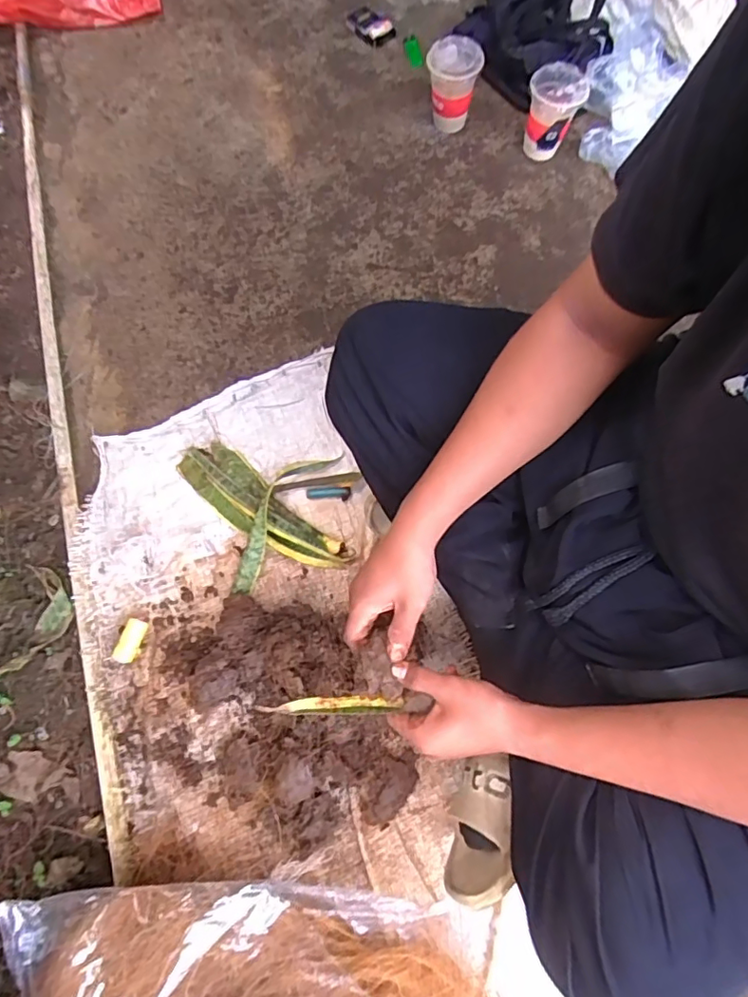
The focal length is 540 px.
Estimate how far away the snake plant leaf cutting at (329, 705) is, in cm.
49.2
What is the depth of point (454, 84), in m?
0.884
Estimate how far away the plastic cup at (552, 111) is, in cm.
90.2
